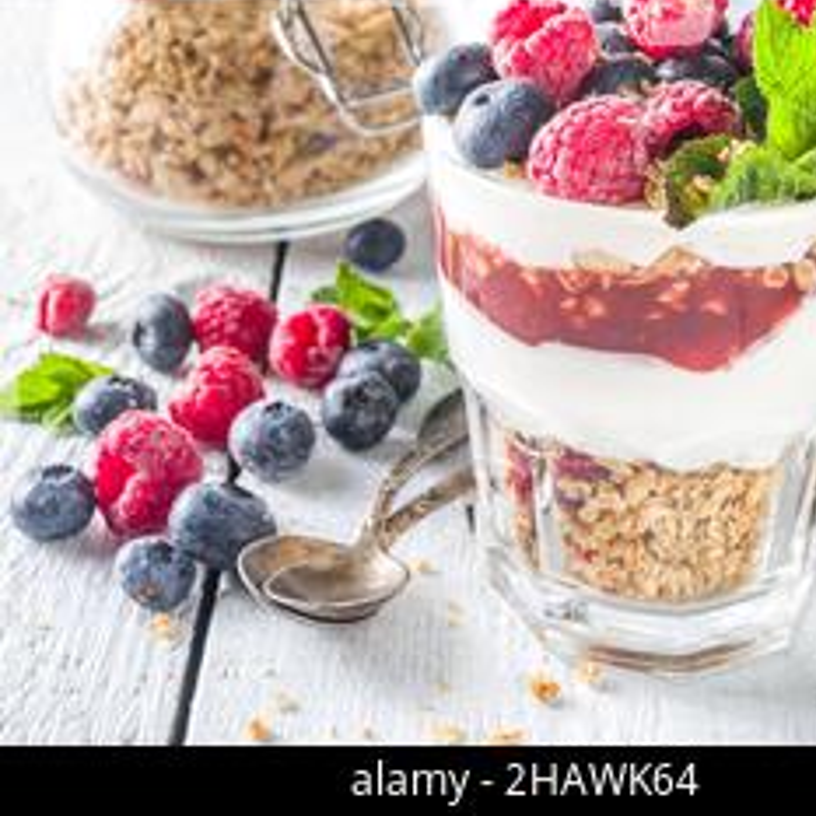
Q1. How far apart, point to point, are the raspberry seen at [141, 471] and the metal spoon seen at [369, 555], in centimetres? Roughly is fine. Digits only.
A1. 5

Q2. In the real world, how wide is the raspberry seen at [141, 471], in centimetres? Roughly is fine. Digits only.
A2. 2

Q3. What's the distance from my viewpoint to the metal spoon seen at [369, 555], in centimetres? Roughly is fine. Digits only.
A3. 68

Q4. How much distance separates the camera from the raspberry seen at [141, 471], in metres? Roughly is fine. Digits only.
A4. 0.70

